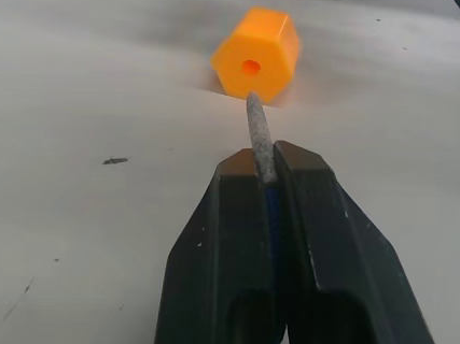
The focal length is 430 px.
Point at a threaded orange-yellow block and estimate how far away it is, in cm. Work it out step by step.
Position in the image: (254, 61)
Endpoints: (229, 94), (290, 20)
Apparent span = sqrt((290 - 229)**2 + (94 - 20)**2) = 96 px
Actual span ~ 3.9 cm
Distance = focal length * actual span / apparent span = 430 * 3.9 / 96 = 17.5 cm
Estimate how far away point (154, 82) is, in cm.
17.5
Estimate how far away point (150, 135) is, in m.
0.149
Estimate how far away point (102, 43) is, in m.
0.196
